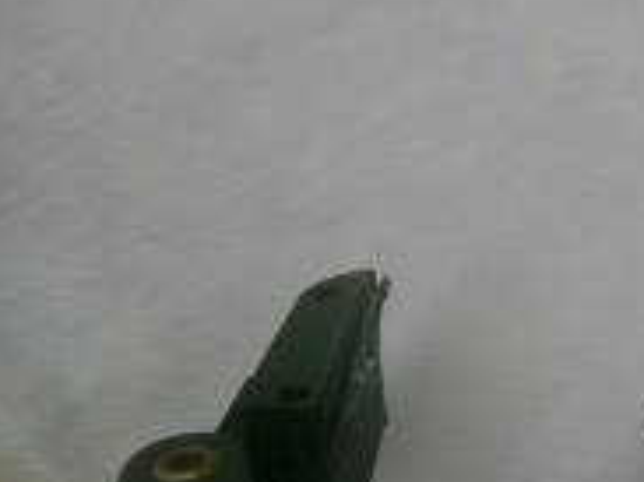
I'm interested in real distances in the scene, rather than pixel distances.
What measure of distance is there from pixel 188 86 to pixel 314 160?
1.38 inches

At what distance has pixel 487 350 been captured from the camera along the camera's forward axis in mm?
155

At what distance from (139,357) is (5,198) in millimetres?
46

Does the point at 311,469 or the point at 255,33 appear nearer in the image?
the point at 311,469

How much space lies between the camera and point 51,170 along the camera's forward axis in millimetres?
172

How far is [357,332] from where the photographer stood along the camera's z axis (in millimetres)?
89

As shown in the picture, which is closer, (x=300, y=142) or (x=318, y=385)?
(x=318, y=385)

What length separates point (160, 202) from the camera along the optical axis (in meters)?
0.169

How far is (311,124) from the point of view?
0.183 meters

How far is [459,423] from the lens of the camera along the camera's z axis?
147 millimetres

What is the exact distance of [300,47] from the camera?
196 mm

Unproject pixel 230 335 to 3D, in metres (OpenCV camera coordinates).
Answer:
(-0.017, 0.018, 0.151)

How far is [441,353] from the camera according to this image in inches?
6.07

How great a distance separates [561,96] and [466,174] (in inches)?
1.53

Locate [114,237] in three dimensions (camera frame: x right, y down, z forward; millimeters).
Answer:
(-41, 0, 164)

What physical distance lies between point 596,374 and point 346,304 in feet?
0.274
